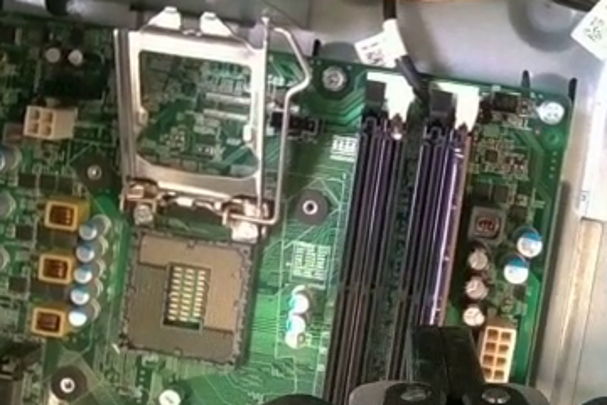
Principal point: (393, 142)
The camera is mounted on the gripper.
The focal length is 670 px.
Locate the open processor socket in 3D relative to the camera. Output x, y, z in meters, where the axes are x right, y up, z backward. [-0.068, -0.051, -0.224]
